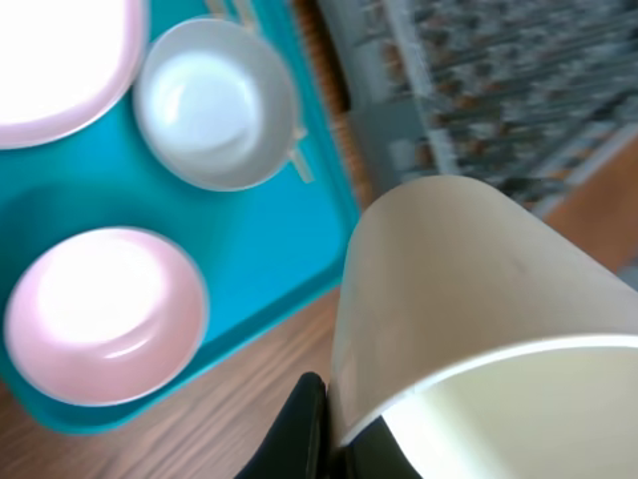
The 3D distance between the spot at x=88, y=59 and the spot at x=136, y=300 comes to 17.4 centimeters.
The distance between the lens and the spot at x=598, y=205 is 67.0 centimeters.
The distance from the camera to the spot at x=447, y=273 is 7.6 centimeters.
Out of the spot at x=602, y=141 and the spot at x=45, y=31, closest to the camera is the spot at x=45, y=31.
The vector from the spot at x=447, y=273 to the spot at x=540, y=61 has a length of 55.5 centimeters.
